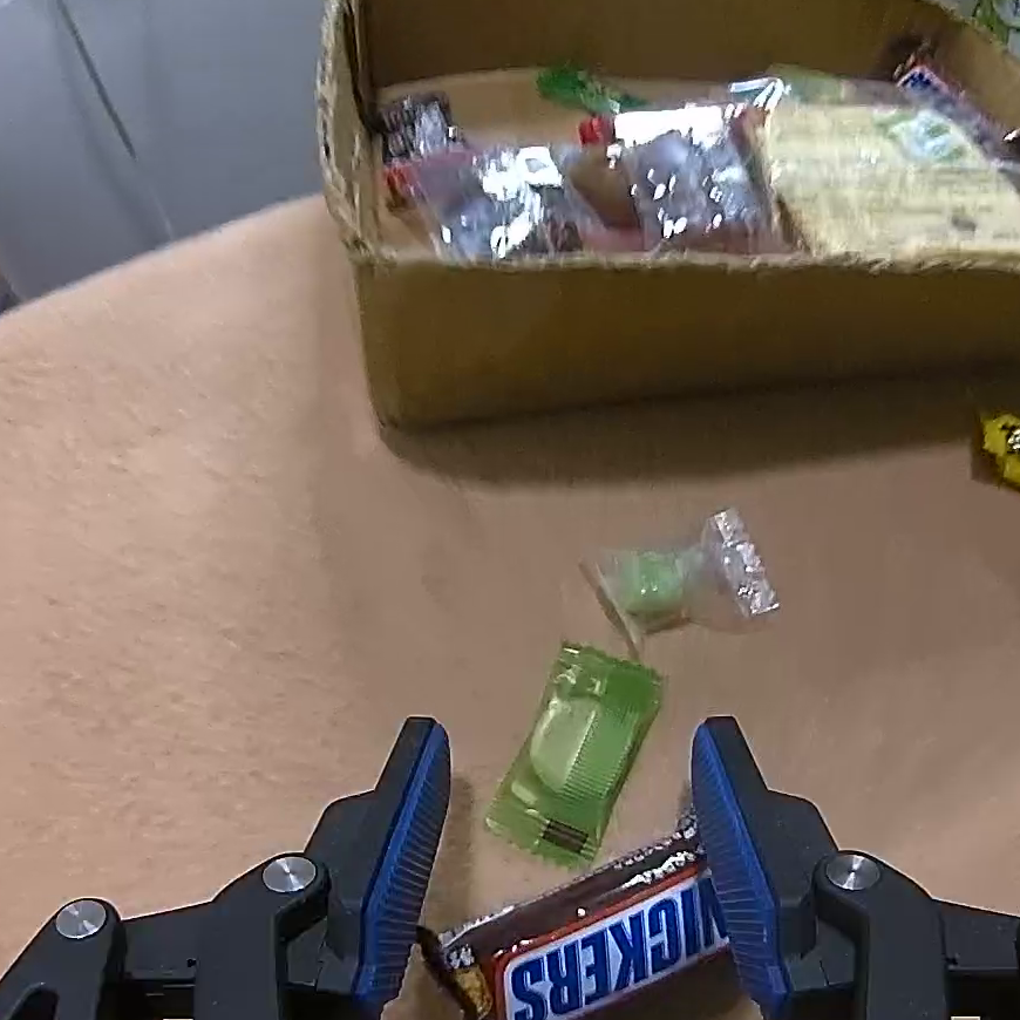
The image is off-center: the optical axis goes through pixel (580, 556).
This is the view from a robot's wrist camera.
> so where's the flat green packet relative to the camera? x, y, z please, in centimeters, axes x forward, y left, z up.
(14.4, -0.2, -4.2)
